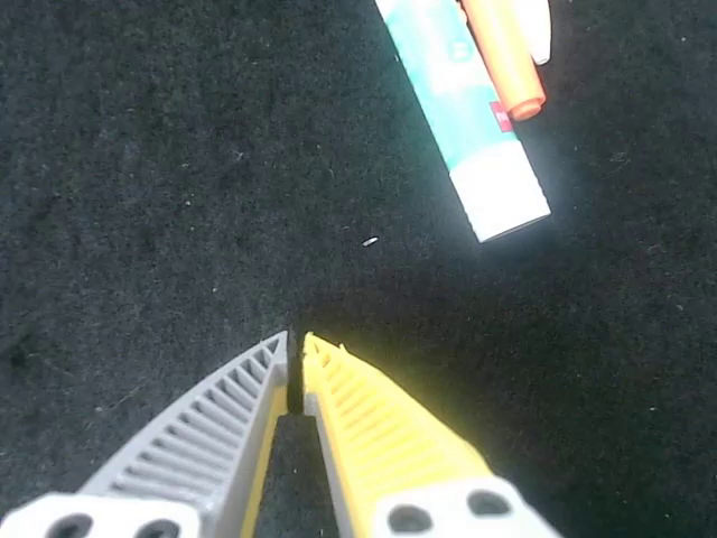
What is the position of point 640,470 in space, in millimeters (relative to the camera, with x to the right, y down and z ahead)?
(78, 55, 136)

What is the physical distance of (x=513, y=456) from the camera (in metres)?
0.14

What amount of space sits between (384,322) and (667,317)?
0.08 metres

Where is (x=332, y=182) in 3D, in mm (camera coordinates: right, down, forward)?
(-4, -23, 144)

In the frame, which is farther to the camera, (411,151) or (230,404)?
(411,151)

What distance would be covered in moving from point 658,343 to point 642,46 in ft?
0.29

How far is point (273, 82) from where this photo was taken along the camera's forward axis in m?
0.15

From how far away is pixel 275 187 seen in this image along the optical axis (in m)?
0.14

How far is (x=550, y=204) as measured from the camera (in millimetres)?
145

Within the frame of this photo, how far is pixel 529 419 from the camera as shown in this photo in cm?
13.7

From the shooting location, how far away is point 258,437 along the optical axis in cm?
9.7

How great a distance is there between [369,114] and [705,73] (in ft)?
0.33

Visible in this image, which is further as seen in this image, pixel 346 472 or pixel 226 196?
pixel 226 196

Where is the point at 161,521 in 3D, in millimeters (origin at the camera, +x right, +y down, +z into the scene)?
(-24, 34, 67)

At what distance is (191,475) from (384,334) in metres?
0.07

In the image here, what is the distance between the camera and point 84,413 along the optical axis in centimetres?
13.5

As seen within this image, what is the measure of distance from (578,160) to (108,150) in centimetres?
13.4

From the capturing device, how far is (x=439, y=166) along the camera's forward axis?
146 millimetres

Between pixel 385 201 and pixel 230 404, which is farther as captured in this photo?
pixel 385 201

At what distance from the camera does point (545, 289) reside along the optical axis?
0.14m

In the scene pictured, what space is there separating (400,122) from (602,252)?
0.07 meters
